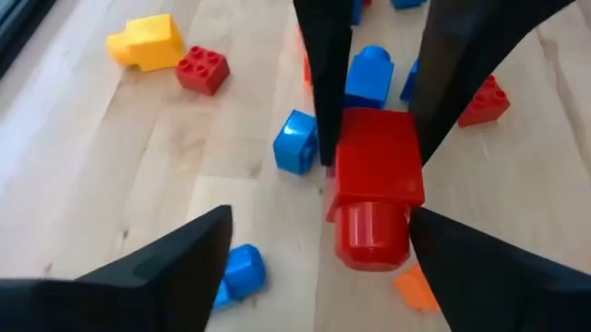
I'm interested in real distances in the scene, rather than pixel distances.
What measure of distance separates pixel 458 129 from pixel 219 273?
0.214m

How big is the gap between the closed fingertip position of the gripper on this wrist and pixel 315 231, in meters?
0.094

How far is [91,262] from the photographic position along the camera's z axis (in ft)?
0.646

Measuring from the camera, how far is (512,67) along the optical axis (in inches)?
10.10

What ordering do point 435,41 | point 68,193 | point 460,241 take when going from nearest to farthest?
point 460,241, point 435,41, point 68,193

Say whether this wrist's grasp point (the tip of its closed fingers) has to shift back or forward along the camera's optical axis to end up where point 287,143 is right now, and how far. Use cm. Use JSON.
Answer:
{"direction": "forward", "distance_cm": 8.6}

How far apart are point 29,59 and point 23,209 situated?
16.0cm

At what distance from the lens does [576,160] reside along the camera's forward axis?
0.216 meters

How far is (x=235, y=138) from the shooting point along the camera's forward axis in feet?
0.773

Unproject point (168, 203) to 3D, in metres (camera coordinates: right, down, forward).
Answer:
(-0.093, 0.025, 0.213)

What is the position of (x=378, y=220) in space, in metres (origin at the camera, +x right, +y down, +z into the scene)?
(0.026, 0.017, 0.099)

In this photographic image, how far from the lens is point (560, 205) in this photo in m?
0.202

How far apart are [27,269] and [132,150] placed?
0.102 m

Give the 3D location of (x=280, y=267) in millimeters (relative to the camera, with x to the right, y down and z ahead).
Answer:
(-11, 63, 191)

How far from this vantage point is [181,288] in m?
0.069

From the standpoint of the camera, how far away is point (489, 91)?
0.223 meters

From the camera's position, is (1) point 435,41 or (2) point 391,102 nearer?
(1) point 435,41

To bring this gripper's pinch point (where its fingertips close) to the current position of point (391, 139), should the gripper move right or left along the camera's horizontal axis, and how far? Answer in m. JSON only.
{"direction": "right", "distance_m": 0.025}

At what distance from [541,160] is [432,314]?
0.141 metres

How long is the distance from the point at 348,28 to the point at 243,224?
0.151m

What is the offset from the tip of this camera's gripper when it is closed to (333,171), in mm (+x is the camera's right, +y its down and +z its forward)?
(3, -18, 1)

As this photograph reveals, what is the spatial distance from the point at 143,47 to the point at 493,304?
28.3cm

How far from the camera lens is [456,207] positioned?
204mm

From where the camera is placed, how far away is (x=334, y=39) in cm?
8.9

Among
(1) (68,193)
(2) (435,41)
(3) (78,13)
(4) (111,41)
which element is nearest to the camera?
(2) (435,41)

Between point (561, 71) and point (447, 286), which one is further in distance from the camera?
point (561, 71)

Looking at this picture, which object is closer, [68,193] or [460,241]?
[460,241]
